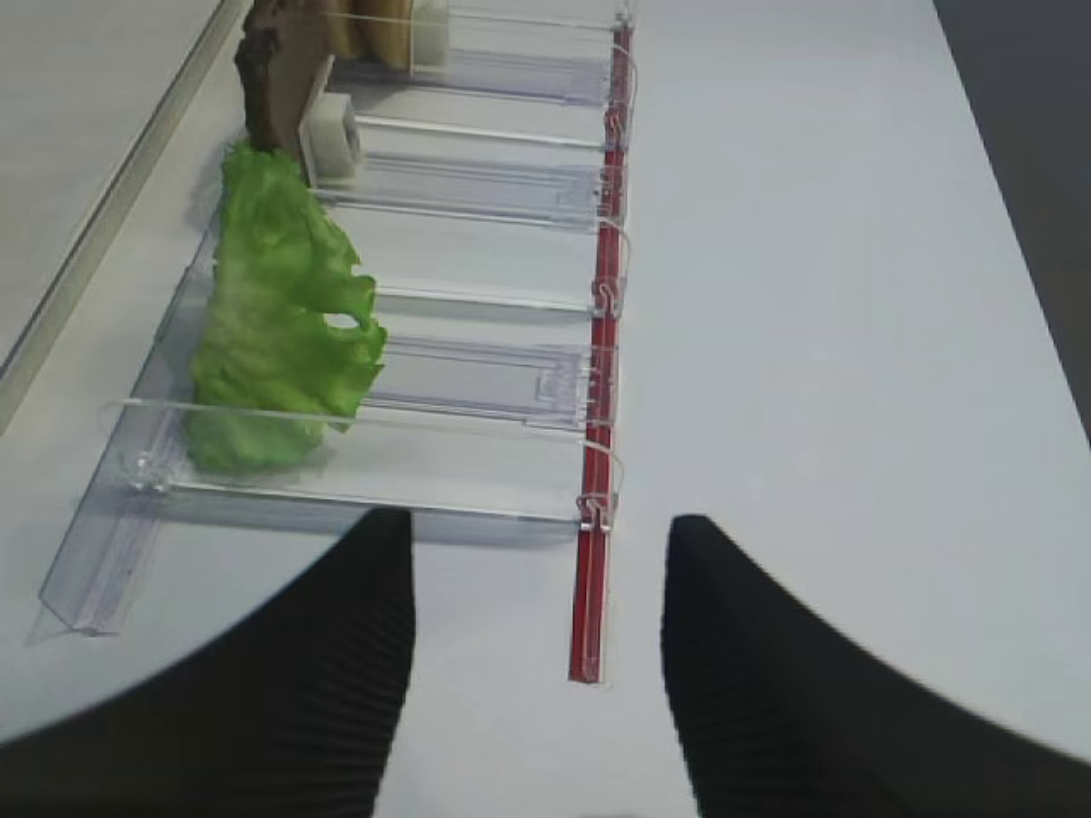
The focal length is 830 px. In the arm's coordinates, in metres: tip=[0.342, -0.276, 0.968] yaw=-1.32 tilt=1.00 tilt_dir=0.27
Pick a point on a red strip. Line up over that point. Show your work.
Red strip: at (588, 605)
Going straight down, the gripper lands at: (559, 780)
Error right in the picture ≈ 0.010 m
Error up in the picture ≈ 0.056 m
Picture right, in the arm's axes = (cos(yaw), sin(yaw)) = (cos(-1.32), sin(-1.32)) = (0.248, -0.969)
Picture up, in the arm's axes = (-sin(yaw), cos(yaw)) = (0.969, 0.248)
Move = error right * picture right + error up * picture up = 0.010 * (0.248, -0.969) + 0.056 * (0.969, 0.248) = (0.057, 0.004) m
Target = tip + move = (0.342, -0.276) + (0.057, 0.004) = (0.399, -0.272) m
Length of the move = sqrt(0.057^2 + 0.004^2) = 0.057 m
Lined up already (within 0.02 m)? 0.057 >= 0.02, so no
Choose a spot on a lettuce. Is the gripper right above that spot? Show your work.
Lettuce: at (270, 353)
Going straight down, the gripper lands at: (559, 780)
Error right in the picture ≈ -0.100 m
Error up in the picture ≈ 0.129 m
Picture right, in the arm's axes = (cos(yaw), sin(yaw)) = (cos(-1.32), sin(-1.32)) = (0.248, -0.969)
Picture up, in the arm's axes = (-sin(yaw), cos(yaw)) = (0.969, 0.248)
Move = error right * picture right + error up * picture up = -0.100 * (0.248, -0.969) + 0.129 * (0.969, 0.248) = (0.100, 0.129) m
Target = tip + move = (0.342, -0.276) + (0.100, 0.129) = (0.442, -0.147) m
Length of the move = sqrt(0.100^2 + 0.129^2) = 0.163 m
Lined up (within 0.02 m)? 0.163 >= 0.02, so no
